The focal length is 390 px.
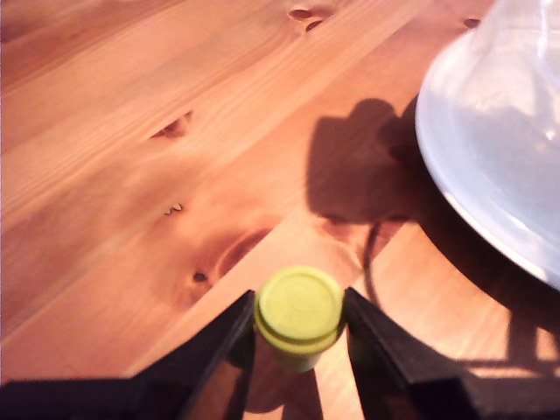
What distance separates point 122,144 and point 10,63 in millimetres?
113

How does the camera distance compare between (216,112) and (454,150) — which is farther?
(216,112)

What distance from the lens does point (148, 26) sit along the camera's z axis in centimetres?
28.7

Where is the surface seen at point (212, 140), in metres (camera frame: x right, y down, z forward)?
(-0.045, -0.045, 0.229)

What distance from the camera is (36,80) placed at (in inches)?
9.84

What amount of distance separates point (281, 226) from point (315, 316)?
8.3cm

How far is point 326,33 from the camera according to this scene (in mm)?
291

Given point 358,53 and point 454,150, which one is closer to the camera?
point 454,150

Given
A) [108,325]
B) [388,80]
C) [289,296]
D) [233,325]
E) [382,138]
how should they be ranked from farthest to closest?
1. [388,80]
2. [382,138]
3. [108,325]
4. [289,296]
5. [233,325]

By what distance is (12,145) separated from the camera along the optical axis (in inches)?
8.66

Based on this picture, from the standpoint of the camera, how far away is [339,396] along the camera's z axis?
156mm

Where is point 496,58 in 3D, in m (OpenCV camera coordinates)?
(0.136, -0.105, 0.261)

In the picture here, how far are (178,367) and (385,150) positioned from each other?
0.180 m

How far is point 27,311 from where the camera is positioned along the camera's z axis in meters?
0.169

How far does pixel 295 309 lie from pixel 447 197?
0.104m

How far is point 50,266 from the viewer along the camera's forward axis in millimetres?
181

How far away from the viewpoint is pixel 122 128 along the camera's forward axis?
0.757 ft

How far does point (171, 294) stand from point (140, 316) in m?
0.015

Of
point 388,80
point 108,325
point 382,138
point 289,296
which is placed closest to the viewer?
point 289,296

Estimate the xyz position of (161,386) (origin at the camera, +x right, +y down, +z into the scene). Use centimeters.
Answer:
(-2.1, 2.7, 6.4)

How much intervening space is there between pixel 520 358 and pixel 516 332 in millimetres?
11

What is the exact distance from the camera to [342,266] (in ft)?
0.613
